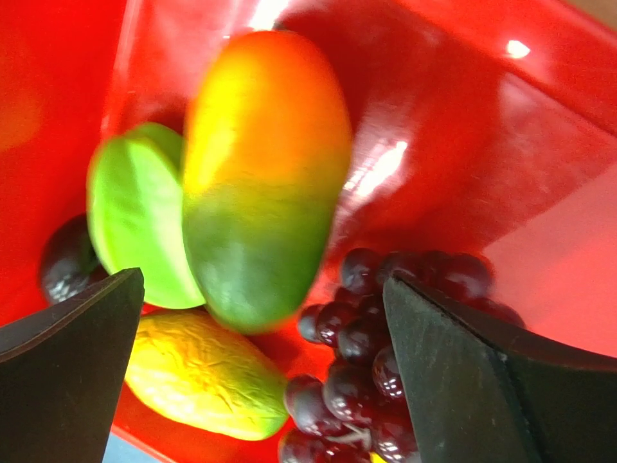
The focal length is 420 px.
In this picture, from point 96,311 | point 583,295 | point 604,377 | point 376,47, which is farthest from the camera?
point 583,295

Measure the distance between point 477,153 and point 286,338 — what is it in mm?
160

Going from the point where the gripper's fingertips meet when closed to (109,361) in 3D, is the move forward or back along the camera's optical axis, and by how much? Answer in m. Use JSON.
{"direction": "back", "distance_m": 0.034}

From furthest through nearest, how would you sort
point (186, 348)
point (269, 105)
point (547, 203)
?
point (186, 348) > point (547, 203) > point (269, 105)

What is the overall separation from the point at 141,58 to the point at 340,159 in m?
0.108

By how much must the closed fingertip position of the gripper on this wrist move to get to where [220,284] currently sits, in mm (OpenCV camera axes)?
(-14, 3, 0)

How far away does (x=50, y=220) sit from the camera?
205mm

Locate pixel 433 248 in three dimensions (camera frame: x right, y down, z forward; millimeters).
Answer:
(59, 8, 208)

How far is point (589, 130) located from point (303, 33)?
0.112 meters

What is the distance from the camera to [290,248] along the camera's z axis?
14.6 centimetres

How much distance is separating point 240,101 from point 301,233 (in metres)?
0.049

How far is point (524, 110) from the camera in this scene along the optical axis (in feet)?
0.535

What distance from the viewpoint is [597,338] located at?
8.46 inches

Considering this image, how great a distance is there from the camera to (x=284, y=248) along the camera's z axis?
0.477 ft

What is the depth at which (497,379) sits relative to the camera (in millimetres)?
80

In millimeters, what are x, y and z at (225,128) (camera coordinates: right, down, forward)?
(-27, -34, 133)

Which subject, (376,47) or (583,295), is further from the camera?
(583,295)

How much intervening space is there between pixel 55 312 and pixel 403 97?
0.473 ft

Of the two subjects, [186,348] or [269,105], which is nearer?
[269,105]

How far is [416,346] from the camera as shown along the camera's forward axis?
0.395ft

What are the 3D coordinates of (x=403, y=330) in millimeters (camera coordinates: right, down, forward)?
(29, 30, 131)

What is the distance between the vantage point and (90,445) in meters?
0.101

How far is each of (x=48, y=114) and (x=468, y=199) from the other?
0.600 ft

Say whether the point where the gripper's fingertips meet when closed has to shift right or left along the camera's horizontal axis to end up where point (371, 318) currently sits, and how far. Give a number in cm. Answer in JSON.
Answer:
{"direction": "right", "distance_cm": 4.2}

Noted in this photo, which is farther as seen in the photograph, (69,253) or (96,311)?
(69,253)

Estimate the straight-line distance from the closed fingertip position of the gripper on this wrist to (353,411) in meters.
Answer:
0.059

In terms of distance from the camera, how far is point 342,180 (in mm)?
156
